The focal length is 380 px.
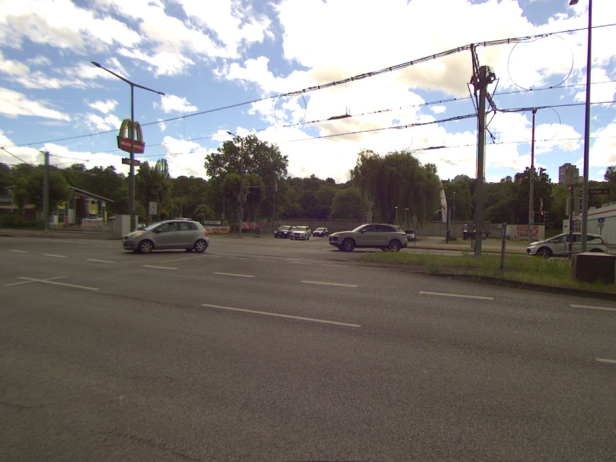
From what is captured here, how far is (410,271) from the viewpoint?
11480 mm

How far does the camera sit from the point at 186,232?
18.2 meters

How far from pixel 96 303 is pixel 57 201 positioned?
227ft

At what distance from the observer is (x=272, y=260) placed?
14.2 meters

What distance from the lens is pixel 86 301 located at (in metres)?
7.04

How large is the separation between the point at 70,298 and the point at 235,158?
65.3 m

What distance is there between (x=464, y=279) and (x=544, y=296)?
2302 mm

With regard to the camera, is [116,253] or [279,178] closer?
[116,253]

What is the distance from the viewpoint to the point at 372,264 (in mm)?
13225

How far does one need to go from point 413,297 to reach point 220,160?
205ft

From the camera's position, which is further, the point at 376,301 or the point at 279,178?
the point at 279,178

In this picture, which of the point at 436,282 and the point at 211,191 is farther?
the point at 211,191

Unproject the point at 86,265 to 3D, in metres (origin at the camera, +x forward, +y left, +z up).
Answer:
(11.94, 6.75, -1.01)

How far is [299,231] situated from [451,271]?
37.2 m

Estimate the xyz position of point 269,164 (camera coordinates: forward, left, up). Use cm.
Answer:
(6424, 637, 1078)

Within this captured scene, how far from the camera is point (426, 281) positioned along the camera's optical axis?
31.3 ft

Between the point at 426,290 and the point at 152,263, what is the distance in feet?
29.2

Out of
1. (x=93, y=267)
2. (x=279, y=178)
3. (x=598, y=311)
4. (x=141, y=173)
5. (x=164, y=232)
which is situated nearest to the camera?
(x=598, y=311)

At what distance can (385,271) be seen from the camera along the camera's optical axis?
37.6 ft

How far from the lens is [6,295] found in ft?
24.1

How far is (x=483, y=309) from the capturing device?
6.64 m

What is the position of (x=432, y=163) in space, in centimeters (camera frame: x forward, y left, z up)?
(6658, -2222, 1161)

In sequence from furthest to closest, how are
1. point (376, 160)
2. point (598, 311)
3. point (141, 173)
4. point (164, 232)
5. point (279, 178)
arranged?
1. point (279, 178)
2. point (376, 160)
3. point (141, 173)
4. point (164, 232)
5. point (598, 311)
